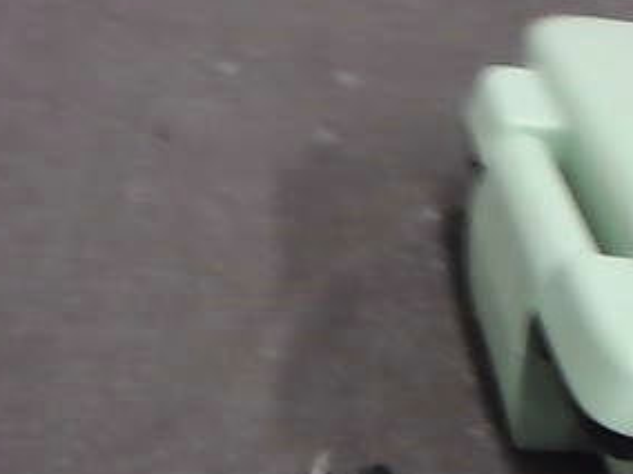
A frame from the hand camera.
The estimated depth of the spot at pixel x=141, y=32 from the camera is 56.3 centimeters.
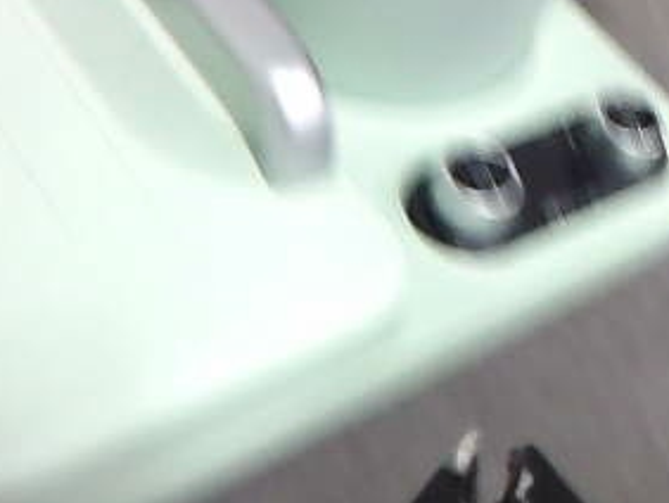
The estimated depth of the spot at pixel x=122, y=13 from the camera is 40.0 centimeters.
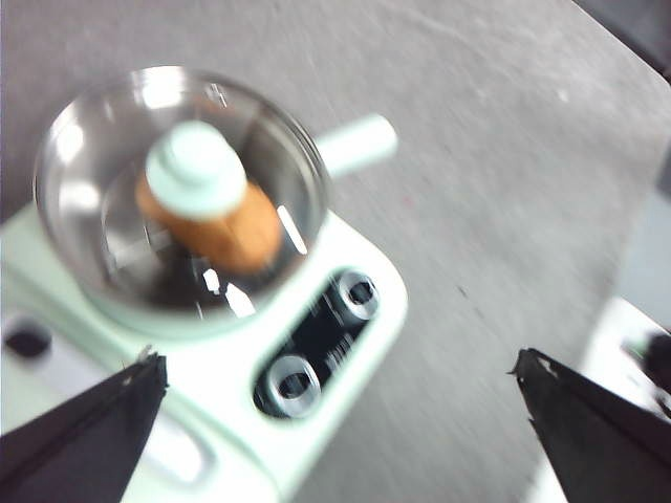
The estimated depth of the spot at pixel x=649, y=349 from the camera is 52.3 centimeters.
